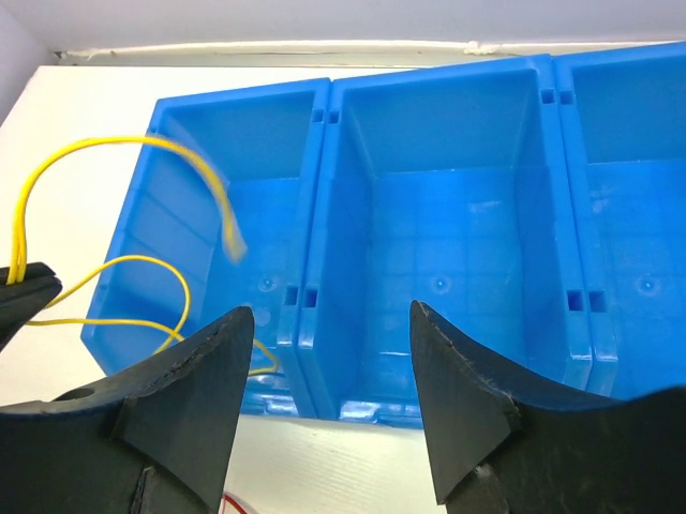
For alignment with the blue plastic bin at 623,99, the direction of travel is right.
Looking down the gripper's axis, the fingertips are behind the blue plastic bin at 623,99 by 195 millimetres.
